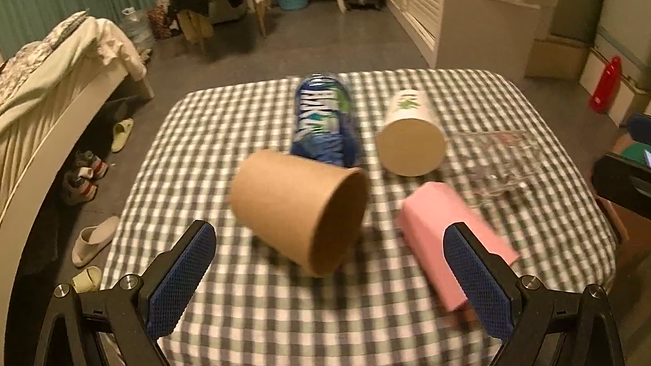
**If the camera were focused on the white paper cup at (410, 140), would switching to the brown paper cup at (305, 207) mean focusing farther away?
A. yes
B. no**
B. no

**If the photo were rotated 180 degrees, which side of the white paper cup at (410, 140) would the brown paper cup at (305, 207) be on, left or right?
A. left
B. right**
B. right

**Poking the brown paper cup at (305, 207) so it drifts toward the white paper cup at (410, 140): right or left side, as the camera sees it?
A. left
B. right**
A. left

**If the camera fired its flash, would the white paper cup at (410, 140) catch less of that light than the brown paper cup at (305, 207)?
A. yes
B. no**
A. yes

